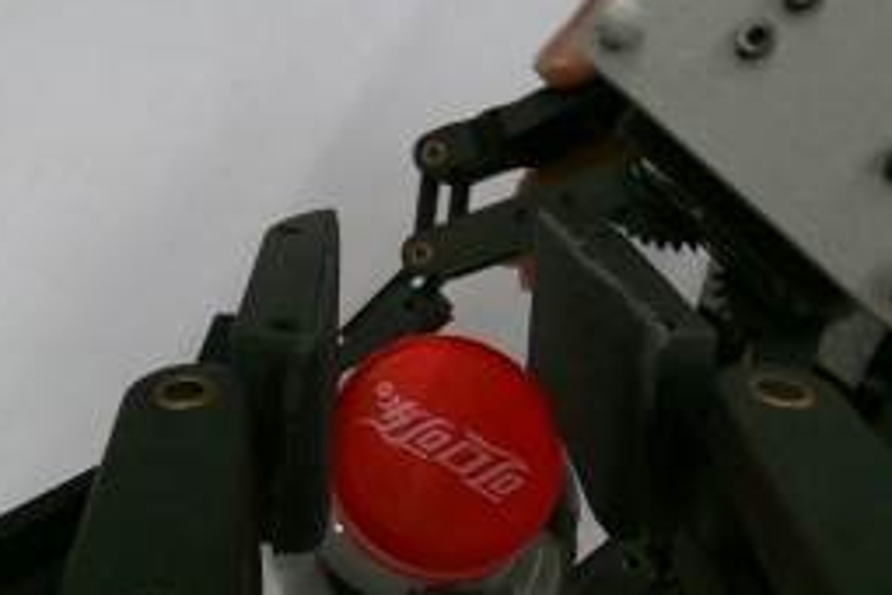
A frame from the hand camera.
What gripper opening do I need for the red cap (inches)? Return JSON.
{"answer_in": 1.1}
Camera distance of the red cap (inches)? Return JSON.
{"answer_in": 3.6}
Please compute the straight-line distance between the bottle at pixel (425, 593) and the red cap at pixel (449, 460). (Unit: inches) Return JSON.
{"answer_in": 0.7}
